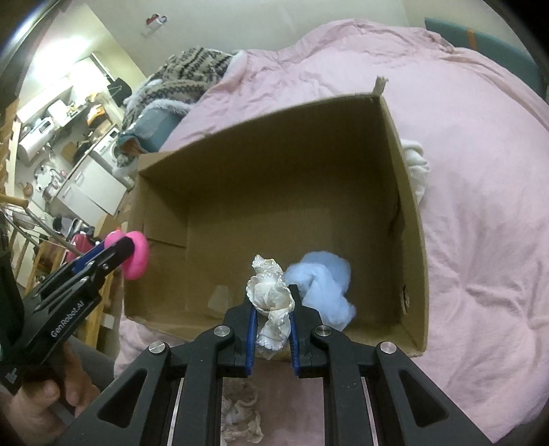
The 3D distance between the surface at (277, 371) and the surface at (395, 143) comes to 8.8 inches.
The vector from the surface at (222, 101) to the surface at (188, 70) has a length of 9.0 inches.
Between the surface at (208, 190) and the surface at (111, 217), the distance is 87.2 inches.
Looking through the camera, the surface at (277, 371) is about 7.2 inches away.
